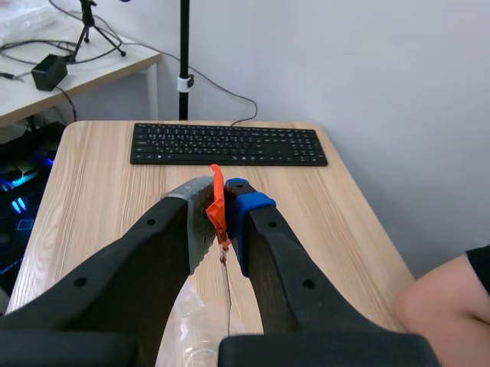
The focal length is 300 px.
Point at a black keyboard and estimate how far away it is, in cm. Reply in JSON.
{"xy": [158, 143], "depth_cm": 61.3}
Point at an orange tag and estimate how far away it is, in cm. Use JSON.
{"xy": [215, 212], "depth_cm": 11.1}
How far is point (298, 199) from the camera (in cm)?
58.8
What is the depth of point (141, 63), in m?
0.87
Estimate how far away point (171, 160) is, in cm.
59.1
